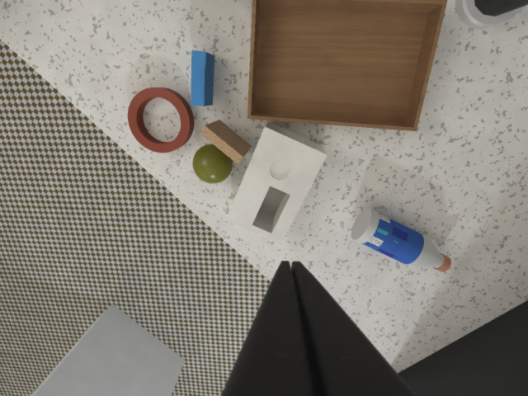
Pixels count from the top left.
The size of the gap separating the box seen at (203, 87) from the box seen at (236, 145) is 2.6 cm.
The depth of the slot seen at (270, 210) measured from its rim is 6.7 cm.
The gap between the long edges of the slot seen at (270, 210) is 3.5 cm.
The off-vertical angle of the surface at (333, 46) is 90°.
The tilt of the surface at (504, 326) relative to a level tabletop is 90°.
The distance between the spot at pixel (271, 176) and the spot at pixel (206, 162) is 10.5 cm.
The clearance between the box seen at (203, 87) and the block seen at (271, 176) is 9.7 cm.
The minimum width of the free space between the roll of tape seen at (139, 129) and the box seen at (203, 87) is 1.9 cm.
